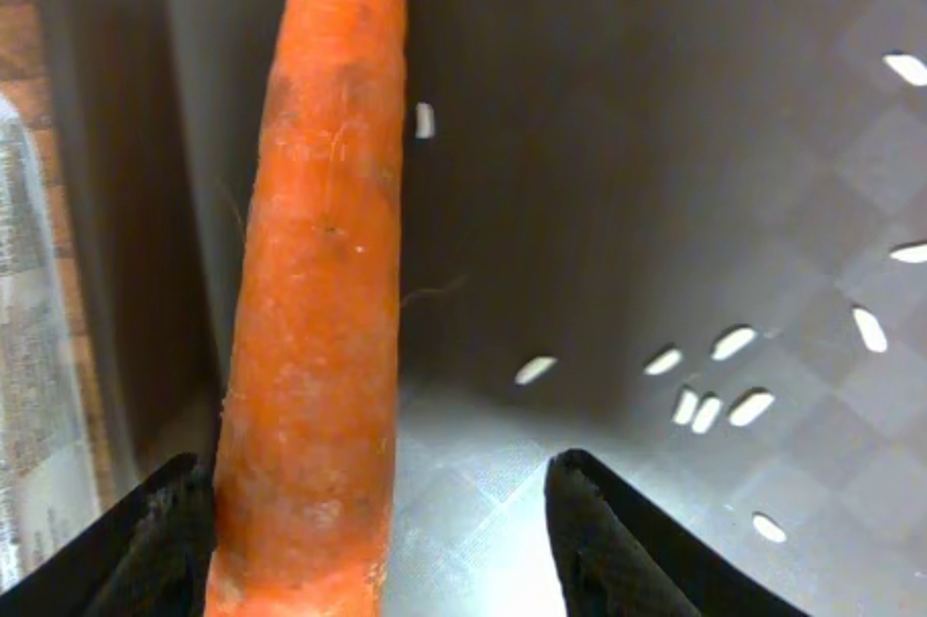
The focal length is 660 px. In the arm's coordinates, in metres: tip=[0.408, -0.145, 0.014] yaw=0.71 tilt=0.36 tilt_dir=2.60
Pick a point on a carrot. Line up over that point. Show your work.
Carrot: pixel (306, 442)
Spot straight below the gripper: (374, 484)
Error right in the image: about -0.008 m
Error up in the image: about 0.011 m
Image right, in the arm's axes = (cos(yaw), sin(yaw)) = (cos(0.71), sin(0.71)) = (0.758, 0.652)
Image up, in the arm's axes = (-sin(yaw), cos(yaw)) = (-0.652, 0.758)
Move = error right * image right + error up * image up = -0.008 * (0.758, 0.652) + 0.011 * (-0.652, 0.758) = (-0.013, 0.003) m
New position = tip + move = (0.408, -0.145) + (-0.013, 0.003) = (0.395, -0.142) m
Distance to move = sqrt((-0.013)^2 + 0.003^2) = 0.013 m
Already lined up (within 0.02 m)? 0.013 < 0.02, so yes
